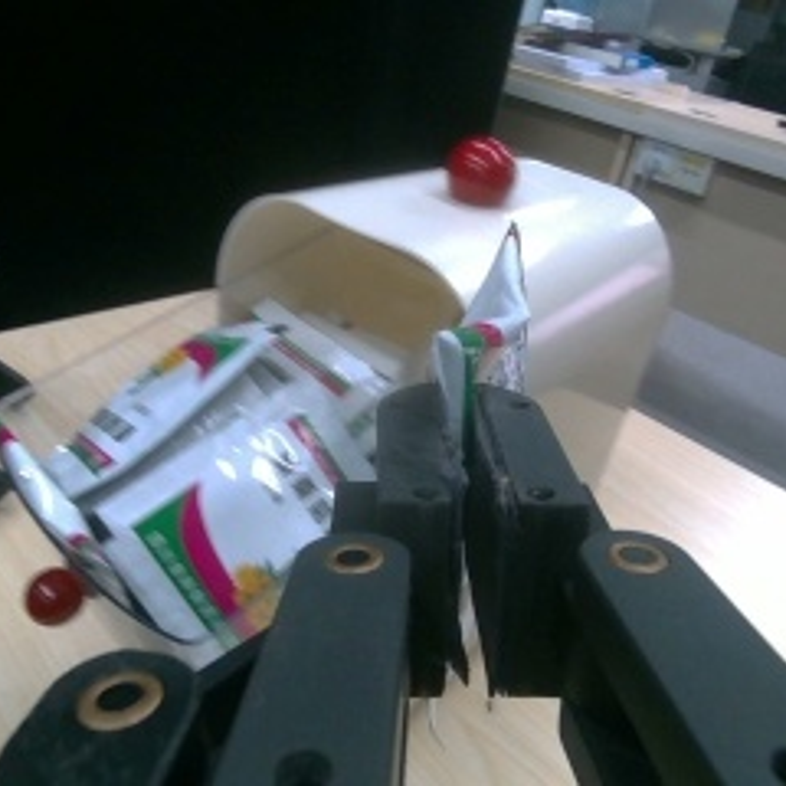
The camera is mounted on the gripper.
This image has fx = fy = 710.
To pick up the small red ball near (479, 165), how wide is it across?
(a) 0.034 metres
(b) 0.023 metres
(b) 0.023 metres
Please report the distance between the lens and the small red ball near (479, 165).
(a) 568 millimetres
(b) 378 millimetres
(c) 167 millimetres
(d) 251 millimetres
(d) 251 millimetres
